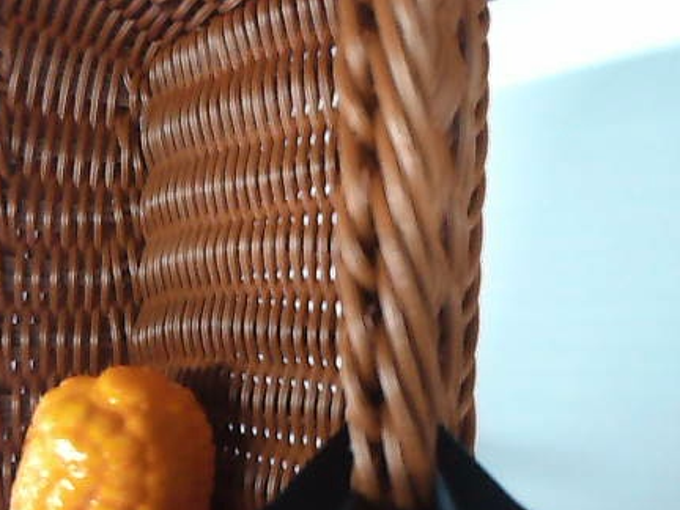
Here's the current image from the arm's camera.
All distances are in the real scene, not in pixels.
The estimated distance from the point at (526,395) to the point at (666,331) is 7.2 cm.
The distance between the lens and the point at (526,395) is 33.8 cm.
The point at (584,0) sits 42.4 cm from the camera.
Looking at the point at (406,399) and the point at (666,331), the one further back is the point at (666,331).
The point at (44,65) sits 24.7 cm from the camera.
